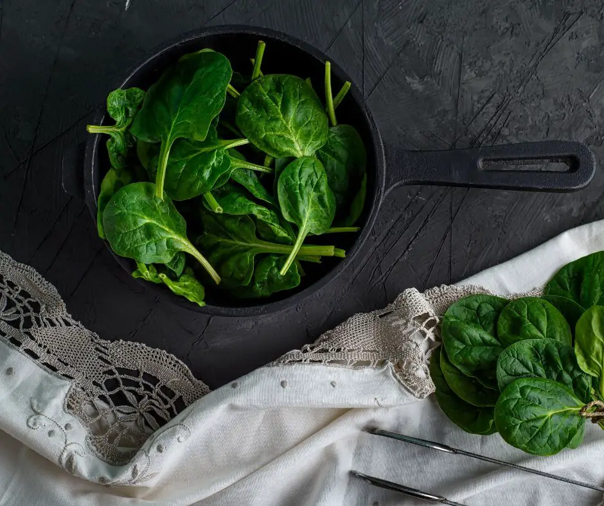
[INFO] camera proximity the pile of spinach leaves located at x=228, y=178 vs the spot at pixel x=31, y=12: the pile of spinach leaves located at x=228, y=178
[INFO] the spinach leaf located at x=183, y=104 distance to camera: 69 cm
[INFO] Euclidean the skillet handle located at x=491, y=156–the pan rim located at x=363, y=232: 13 cm
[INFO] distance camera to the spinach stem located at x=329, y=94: 73 cm
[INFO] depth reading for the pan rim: 72 cm
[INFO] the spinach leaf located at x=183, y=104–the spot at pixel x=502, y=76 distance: 31 cm
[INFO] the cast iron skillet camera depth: 72 cm
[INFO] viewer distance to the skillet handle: 74 cm
